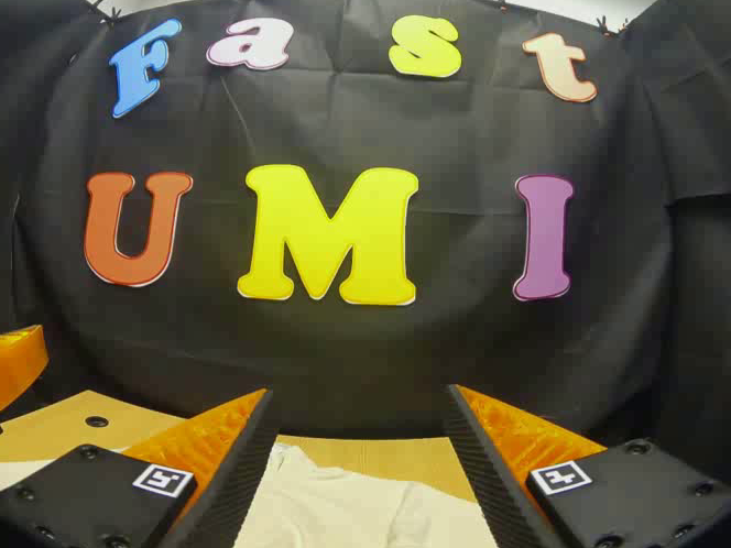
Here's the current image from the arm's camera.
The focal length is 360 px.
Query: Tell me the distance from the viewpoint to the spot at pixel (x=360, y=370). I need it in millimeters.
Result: About 700 millimeters
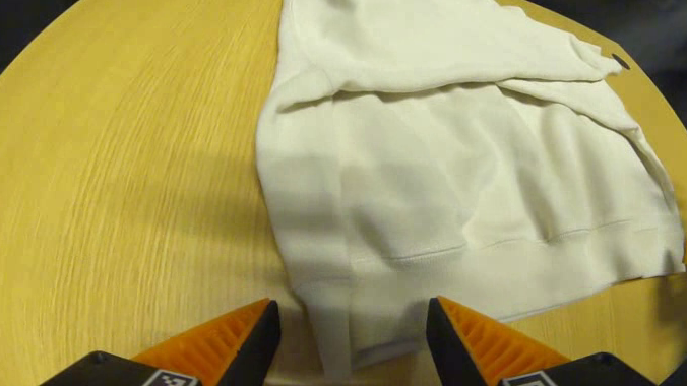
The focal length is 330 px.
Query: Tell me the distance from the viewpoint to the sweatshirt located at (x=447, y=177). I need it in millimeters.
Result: About 180 millimeters
